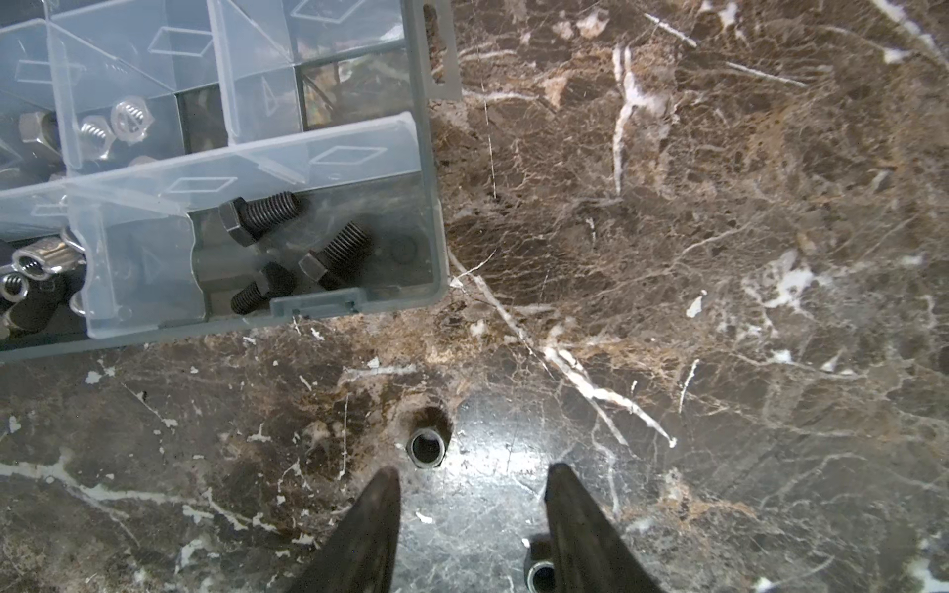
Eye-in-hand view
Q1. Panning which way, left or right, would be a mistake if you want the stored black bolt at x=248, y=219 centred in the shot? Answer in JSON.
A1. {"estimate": "right"}

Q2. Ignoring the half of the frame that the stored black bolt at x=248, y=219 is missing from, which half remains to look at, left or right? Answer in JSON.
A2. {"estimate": "left"}

